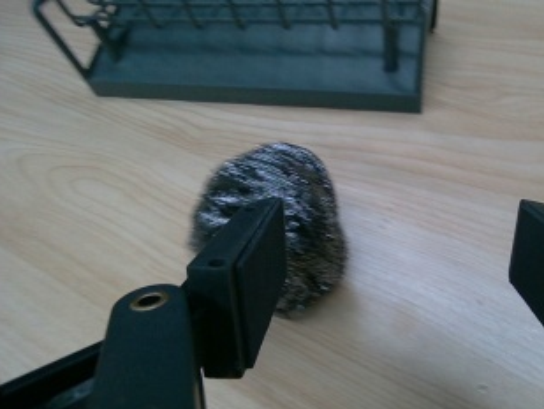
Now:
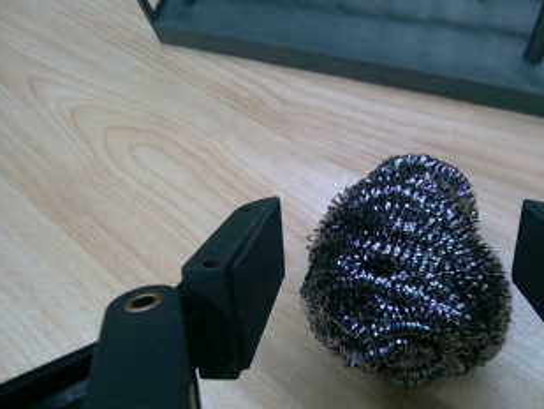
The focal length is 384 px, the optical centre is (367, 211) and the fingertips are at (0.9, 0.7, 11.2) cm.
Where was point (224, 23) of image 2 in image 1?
[147, 73]
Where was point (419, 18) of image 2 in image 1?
[304, 50]
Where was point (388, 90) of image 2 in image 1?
[285, 109]
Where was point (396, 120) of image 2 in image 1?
[292, 131]
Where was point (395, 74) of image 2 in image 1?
[289, 96]
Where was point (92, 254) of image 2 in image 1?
[39, 268]
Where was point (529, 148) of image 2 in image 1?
[395, 137]
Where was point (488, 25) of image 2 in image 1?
[357, 49]
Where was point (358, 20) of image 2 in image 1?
[255, 57]
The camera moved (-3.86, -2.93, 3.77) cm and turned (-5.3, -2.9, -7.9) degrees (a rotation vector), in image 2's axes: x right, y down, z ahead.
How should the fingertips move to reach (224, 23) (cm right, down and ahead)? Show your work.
In image 1: (147, 73)
Lens distortion: small
Without the rotation = (147, 73) rotated by (5.3, 2.9, 7.9) degrees = (187, 7)
Parallax in x = 187 - 224 = -37 px
Pixels from centre = 187 - 367 = -180 px
Depth = (focal length × move right - pixels from centre × move ahead) / parallax = (384 × (-3.86) - (-180) × 3.77) / (-37) = (-1482.24 - (-678.6)) / (-37) = -803.64 / (-37) = 21.7 cm
Right of the camera = (x - centre x) × depth / focal length = (224 - 367) × 21.7 / 384 = -8.1 cm
Down from the camera = (y - centre y) × depth / focal length = (23 - 211) × 21.7 / 384 = -10.6 cm
Offset = (right, down, depth) - fingertips = (-8.1, -10.6, 21.7) - (0.9, 0.7, 11.2) = (-9.0, -11.3, 10.5) cm
Would the fingertips close on that exact spot? no
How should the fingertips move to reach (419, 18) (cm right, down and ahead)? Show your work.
In image 1: (304, 50)
Lens distortion: small
Without the rotation = (304, 50) rotated by (5.3, 2.9, 7.9) degrees = (347, 1)
Parallax in x = 347 - 419 = -72 px
Pixels from centre = 347 - 367 = -20 px
Depth = (focal length × move right - pixels from centre × move ahead) / parallax = (384 × (-3.86) - (-20) × 3.77) / (-72) = (-1482.24 - (-75.4)) / (-72) = -1406.84 / (-72) = 19.5 cm
Right of the camera = (x - centre x) × depth / focal length = (419 - 367) × 19.5 / 384 = 2.6 cm
Down from the camera = (y - centre y) × depth / focal length = (18 - 211) × 19.5 / 384 = -9.8 cm
Offset = (right, down, depth) - fingertips = (2.6, -9.8, 19.5) - (0.9, 0.7, 11.2) = (1.7, -10.5, 8.3) cm
Would the fingertips close on that exact spot? no
